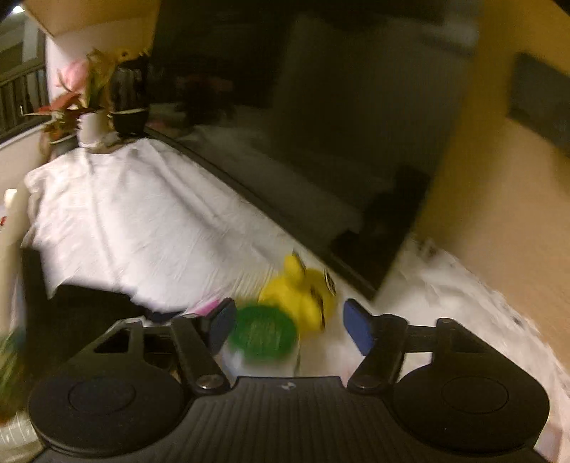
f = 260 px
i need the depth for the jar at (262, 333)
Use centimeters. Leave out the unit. 22
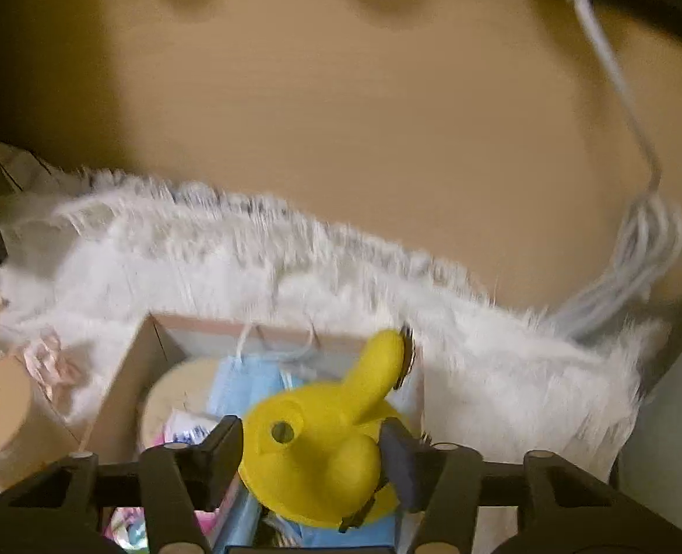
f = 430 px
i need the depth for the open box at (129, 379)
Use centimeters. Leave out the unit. 25
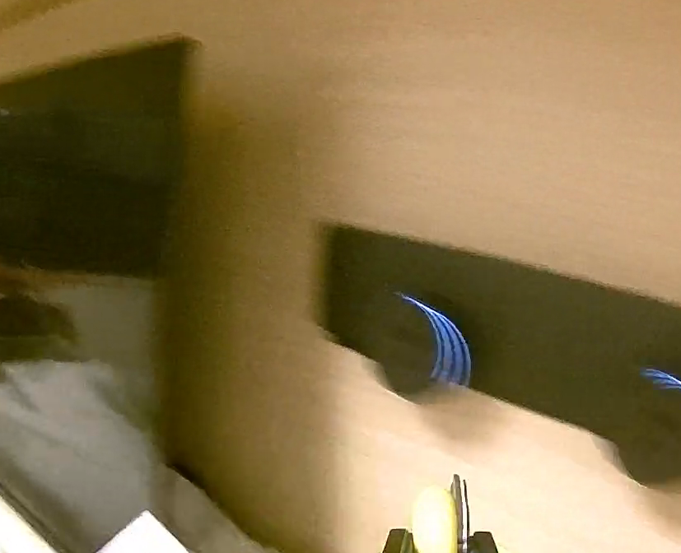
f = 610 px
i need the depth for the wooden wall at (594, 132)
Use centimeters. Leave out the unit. 30
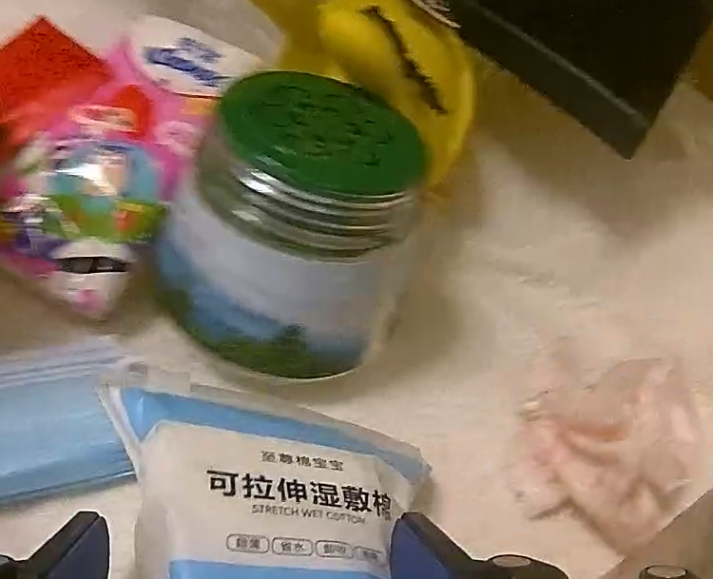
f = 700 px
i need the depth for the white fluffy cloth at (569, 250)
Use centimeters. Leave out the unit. 31
